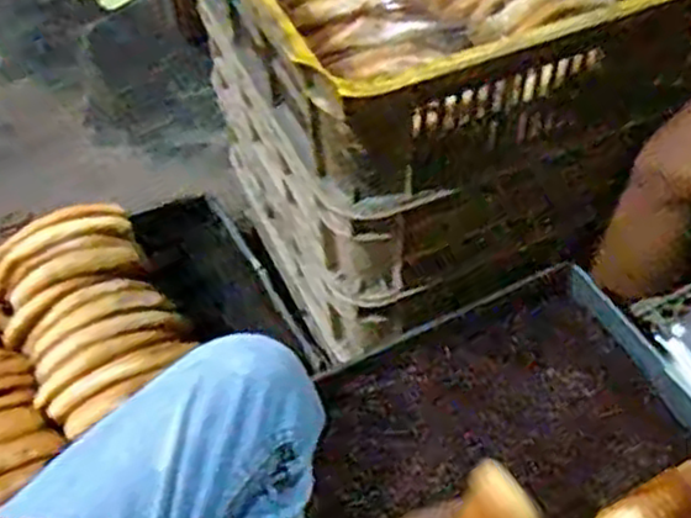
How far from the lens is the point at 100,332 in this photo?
0.983 metres

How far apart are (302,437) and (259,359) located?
0.203ft

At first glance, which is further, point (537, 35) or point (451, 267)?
point (451, 267)

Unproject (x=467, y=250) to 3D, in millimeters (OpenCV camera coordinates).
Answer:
(120, -8, 827)

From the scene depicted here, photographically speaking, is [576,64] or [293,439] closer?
[293,439]

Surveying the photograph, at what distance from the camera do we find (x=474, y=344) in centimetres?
77.2

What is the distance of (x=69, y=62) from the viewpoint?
1417 mm

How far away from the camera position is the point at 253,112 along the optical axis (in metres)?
0.895

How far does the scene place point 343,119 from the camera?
645 millimetres

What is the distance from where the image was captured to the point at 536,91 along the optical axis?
0.719 meters

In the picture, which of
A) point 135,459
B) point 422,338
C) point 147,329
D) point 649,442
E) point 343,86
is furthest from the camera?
point 147,329

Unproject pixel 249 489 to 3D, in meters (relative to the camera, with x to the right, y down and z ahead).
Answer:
(-0.061, 0.150, 0.573)

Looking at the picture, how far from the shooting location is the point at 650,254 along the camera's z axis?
2.738ft

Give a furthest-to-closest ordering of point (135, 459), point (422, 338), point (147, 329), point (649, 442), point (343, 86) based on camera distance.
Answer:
point (147, 329)
point (422, 338)
point (649, 442)
point (343, 86)
point (135, 459)

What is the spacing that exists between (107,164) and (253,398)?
0.811m

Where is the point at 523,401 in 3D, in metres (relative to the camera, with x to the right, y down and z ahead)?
(0.158, 0.126, 0.740)

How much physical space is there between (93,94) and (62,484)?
93.9 cm

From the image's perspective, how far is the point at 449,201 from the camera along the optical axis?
759 millimetres

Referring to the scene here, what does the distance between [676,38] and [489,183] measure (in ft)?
0.708

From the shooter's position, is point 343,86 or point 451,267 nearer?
point 343,86

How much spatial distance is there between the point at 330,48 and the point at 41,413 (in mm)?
487

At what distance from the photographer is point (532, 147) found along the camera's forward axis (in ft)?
2.513

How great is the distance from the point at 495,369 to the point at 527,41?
0.290 metres
